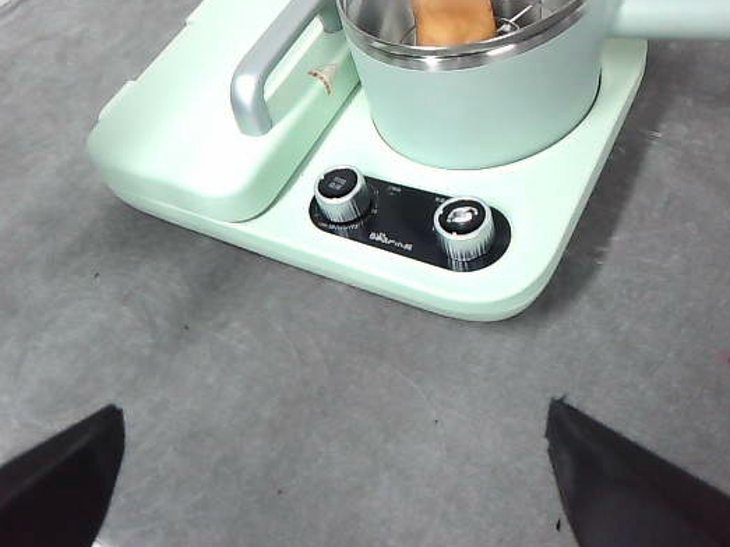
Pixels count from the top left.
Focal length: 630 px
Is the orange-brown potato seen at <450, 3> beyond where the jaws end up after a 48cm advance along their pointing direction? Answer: no
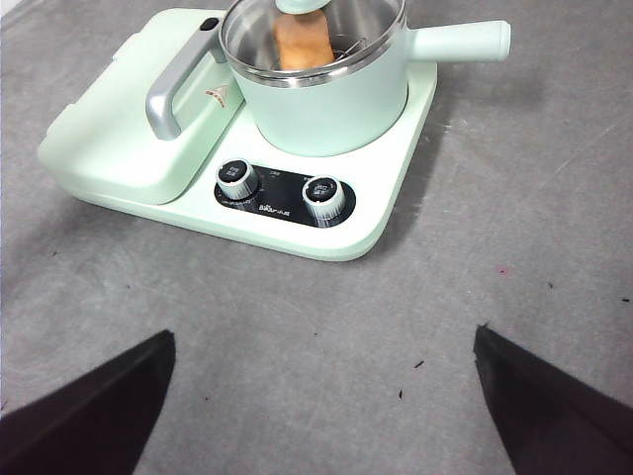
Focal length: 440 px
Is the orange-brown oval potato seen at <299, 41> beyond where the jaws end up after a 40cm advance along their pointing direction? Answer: no
